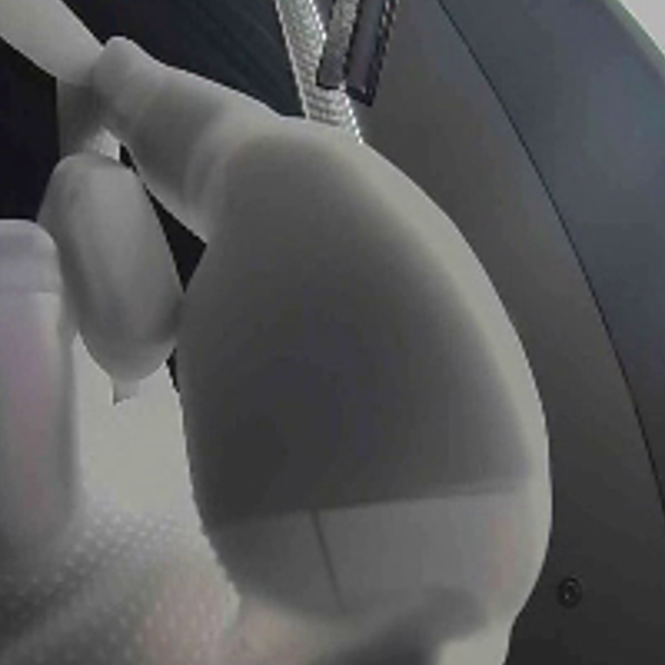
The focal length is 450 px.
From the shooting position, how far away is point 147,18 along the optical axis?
49.25 inches

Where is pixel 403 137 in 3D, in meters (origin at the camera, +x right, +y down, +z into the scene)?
(0.311, -0.611, 1.773)

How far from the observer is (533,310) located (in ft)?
4.547

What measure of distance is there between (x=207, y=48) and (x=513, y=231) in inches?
48.76

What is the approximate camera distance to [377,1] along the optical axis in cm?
60.7

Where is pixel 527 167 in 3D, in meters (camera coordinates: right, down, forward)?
(0.668, -0.395, 1.436)

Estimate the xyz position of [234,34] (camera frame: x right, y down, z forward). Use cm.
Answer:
(-39.0, -103.8, 173.8)

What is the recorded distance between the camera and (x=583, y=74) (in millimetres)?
1315

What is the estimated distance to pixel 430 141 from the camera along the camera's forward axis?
1691 millimetres

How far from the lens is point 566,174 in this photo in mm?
1343

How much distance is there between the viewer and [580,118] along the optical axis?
1323mm

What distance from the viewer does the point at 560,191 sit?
135.5 centimetres

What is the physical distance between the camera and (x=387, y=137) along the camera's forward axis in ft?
5.938
